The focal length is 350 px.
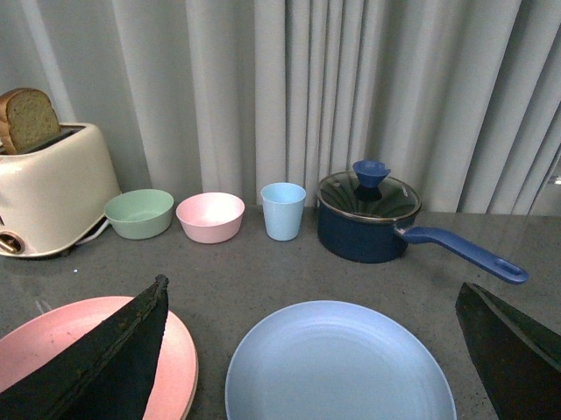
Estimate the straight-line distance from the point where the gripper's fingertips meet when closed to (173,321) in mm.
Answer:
333

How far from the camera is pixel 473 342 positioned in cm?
9.2

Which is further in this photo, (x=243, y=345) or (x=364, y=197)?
(x=364, y=197)

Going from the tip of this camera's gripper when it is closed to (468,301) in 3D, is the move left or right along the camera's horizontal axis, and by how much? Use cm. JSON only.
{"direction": "right", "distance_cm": 4.4}

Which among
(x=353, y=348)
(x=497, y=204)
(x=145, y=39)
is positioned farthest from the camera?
(x=497, y=204)

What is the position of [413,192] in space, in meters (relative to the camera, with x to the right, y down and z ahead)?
(0.221, -0.037, 0.582)

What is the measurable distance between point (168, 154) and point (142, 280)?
27.1cm

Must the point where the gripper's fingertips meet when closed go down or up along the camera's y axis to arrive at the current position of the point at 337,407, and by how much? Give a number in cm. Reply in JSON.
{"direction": "down", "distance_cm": 17.1}

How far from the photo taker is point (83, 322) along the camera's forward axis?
409 mm

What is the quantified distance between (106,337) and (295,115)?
573 mm

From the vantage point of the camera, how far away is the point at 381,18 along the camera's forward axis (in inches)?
20.78

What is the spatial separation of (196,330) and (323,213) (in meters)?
0.260

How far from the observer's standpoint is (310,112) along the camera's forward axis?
60.1cm

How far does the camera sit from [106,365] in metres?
0.070

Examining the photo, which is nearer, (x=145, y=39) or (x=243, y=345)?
(x=243, y=345)

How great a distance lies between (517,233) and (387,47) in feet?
1.347

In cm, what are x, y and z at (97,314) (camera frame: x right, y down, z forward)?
(-22.0, 12.1, 41.6)

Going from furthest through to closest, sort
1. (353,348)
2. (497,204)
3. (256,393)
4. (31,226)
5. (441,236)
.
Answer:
(497,204)
(31,226)
(441,236)
(353,348)
(256,393)

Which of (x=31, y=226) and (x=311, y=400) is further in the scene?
(x=31, y=226)

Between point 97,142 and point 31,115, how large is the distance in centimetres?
10.2

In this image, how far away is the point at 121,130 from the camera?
67.1cm

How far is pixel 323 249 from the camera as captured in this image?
0.581 m

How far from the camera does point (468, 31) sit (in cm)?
54.4

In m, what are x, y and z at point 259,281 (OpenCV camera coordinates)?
(-0.031, 0.098, 0.511)

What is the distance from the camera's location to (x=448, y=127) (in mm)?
628

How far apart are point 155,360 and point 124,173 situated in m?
0.702

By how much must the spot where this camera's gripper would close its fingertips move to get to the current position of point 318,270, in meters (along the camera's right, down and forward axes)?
(0.050, 0.064, 0.436)
